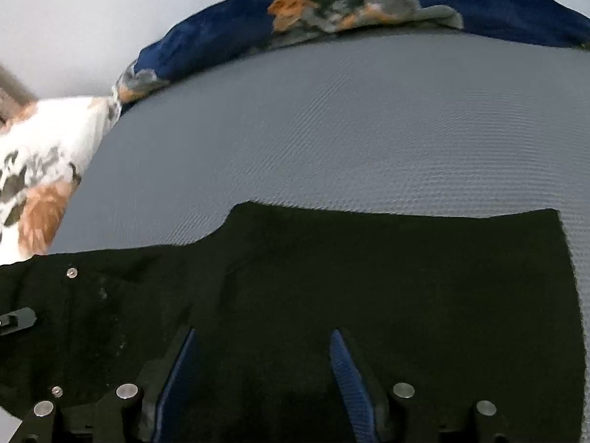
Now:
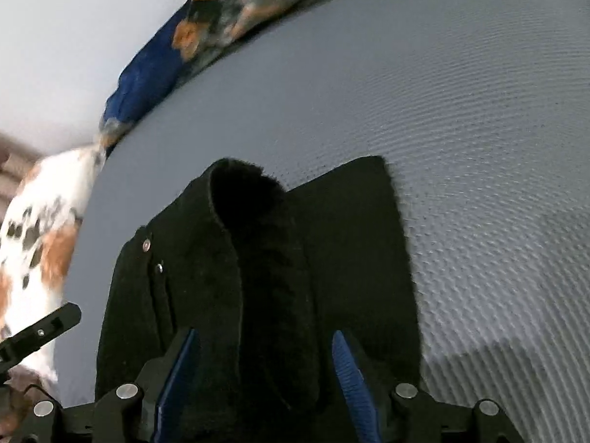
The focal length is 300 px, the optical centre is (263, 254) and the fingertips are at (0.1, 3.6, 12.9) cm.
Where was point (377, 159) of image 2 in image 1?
[553, 213]
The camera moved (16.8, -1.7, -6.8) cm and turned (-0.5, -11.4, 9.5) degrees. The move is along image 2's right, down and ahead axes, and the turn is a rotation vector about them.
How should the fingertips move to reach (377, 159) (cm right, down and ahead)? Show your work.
In image 1: (553, 213)
Lens distortion: too large to triangulate
Depth by eye: about 17.2 cm
Right of the camera: about 7.2 cm
Down from the camera: about -6.0 cm
From the fingertips = (right, down, depth) - fingertips = (7.2, -6.0, 17.2) - (0.1, 3.6, 12.9) = (7.1, -9.6, 4.3) cm
Would the fingertips close on that exact spot? no
